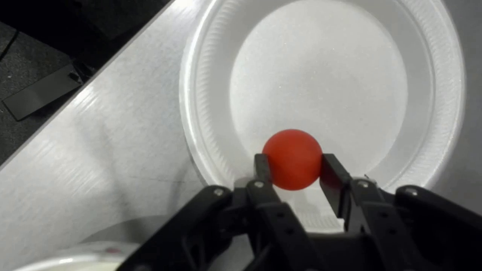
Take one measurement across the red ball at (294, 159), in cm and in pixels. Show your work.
Real span: about 3.7 cm
Edges: (284, 130), (304, 188)
Span in the image = sqrt((304 - 284)^2 + (188 - 130)^2) = 61 px
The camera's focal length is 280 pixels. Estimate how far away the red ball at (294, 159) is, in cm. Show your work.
Depth = focal length * real span / span in the image = 280 * 3.7 / 61 = 17.0 cm
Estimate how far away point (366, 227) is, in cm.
9.3
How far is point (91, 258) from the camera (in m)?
0.14
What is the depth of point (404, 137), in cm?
23.4
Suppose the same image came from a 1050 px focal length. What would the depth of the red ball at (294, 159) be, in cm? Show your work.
Depth = focal length * real span / span in the image = 1050 * 3.7 / 61 = 63.7 cm
